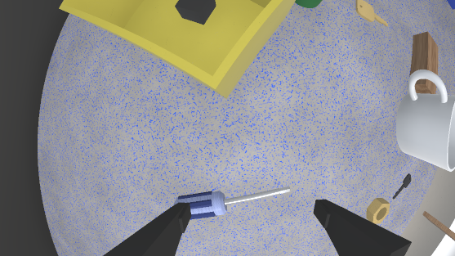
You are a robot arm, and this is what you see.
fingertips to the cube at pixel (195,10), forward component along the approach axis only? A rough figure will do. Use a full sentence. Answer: Moving straight along its axis, the tool tip reaches the level of the cube at pixel (195,10) after 0.03 m.
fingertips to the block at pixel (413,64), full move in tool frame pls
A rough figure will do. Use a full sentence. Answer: The TCP reaches the block at pixel (413,64) after a tool-frame translation of 0.23 m right, 0.14 m up and 0.06 m forward.
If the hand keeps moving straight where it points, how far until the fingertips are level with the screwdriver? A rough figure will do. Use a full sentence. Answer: To be level with the screwdriver, the gripper must still advance 0.04 m.
